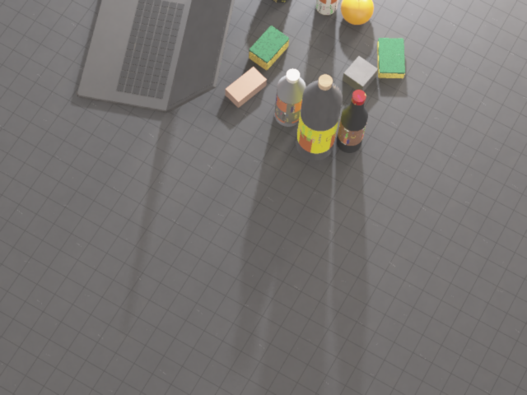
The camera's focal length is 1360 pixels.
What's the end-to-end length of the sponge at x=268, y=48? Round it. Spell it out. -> Nine centimetres.
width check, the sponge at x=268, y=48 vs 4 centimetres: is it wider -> Yep.
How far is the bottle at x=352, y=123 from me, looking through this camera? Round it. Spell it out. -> Three hundred five centimetres.
